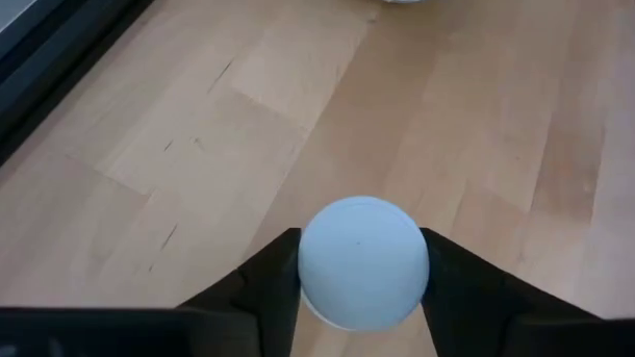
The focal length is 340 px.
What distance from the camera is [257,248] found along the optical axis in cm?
14.9

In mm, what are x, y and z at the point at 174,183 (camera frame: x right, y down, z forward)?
(-62, 2, 144)

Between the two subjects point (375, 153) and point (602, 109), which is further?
point (602, 109)

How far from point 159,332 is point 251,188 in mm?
121

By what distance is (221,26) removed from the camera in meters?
0.172

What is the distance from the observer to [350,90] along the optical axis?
187 millimetres

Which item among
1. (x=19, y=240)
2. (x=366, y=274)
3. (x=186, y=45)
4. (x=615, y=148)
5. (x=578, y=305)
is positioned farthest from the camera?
(x=615, y=148)

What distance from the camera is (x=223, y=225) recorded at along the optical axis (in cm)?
14.7

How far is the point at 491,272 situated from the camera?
0.073 metres

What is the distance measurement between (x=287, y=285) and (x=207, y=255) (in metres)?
0.071

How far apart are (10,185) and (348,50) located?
0.168 metres

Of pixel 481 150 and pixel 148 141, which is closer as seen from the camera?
pixel 148 141

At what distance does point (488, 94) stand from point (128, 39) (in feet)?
0.692

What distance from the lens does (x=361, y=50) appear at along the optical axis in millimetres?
197

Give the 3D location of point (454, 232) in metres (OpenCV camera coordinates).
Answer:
(0.076, 0.030, 0.186)

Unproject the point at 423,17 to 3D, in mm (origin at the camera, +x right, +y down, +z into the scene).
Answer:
(69, -105, 221)

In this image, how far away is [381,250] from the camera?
0.090 metres

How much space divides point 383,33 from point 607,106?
197 mm

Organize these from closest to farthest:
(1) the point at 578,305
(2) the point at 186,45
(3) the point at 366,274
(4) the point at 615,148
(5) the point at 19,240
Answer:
(3) the point at 366,274 < (5) the point at 19,240 < (2) the point at 186,45 < (1) the point at 578,305 < (4) the point at 615,148

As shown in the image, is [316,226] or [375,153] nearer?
[316,226]

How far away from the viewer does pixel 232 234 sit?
0.147 meters

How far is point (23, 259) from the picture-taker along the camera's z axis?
12.0cm

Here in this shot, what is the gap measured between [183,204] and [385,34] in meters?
0.153
